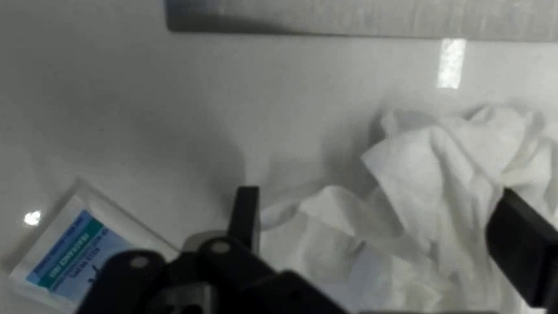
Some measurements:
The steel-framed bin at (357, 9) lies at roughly 149 millimetres from the camera.
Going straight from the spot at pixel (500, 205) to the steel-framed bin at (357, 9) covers 77 millimetres.
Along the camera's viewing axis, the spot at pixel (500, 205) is 149 millimetres out.
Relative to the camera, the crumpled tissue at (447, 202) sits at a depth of 161 millimetres.
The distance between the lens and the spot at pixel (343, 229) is 168 millimetres.
